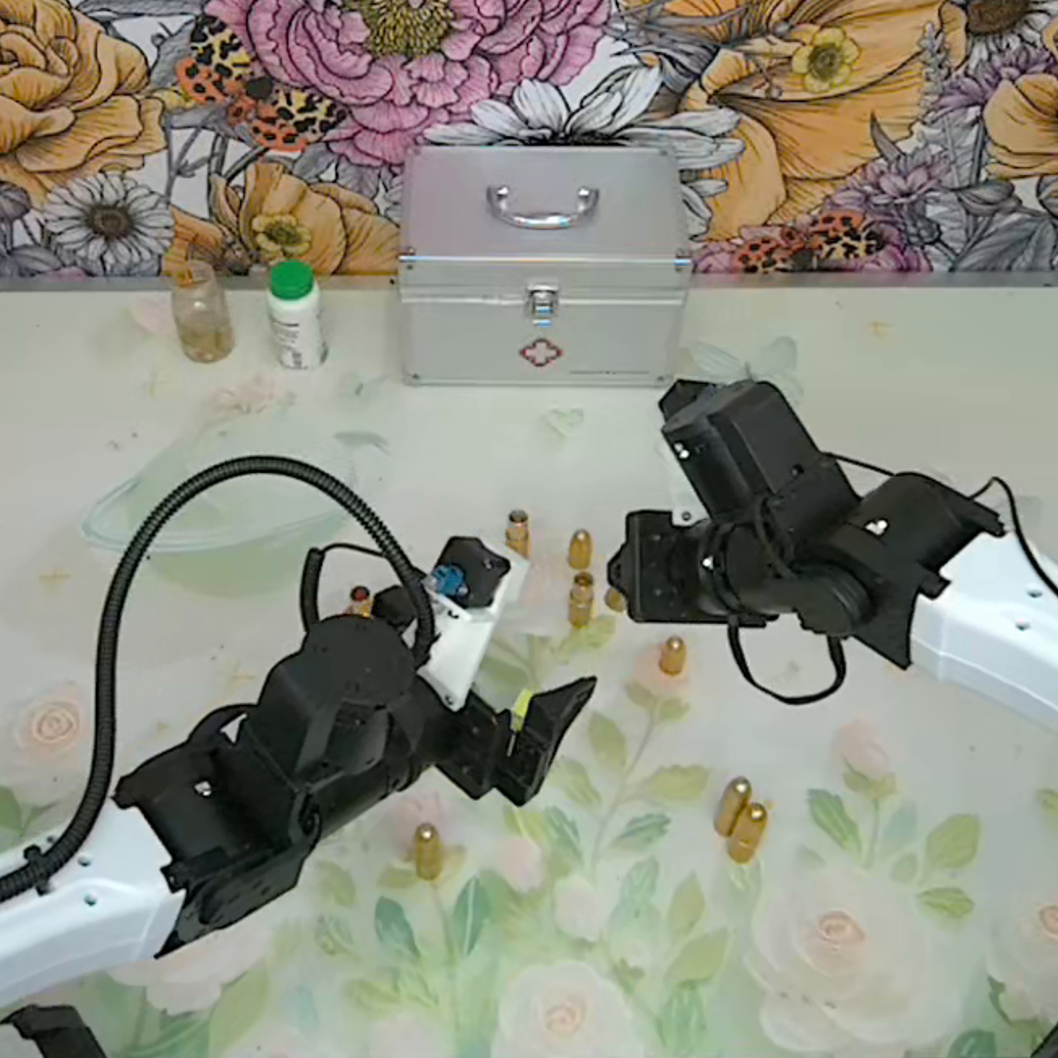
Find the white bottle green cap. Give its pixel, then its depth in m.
(294, 295), 1.113 m
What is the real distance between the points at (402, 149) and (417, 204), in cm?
8.0
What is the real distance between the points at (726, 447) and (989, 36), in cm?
63.6
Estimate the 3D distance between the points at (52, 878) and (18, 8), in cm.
76.4
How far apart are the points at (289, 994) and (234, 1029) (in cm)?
4.2
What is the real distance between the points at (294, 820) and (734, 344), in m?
0.73
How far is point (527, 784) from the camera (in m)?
0.70
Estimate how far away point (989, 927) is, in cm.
84.4
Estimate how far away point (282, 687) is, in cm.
58.8
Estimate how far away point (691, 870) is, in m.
0.87
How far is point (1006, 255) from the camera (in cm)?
127.6
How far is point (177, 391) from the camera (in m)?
1.16
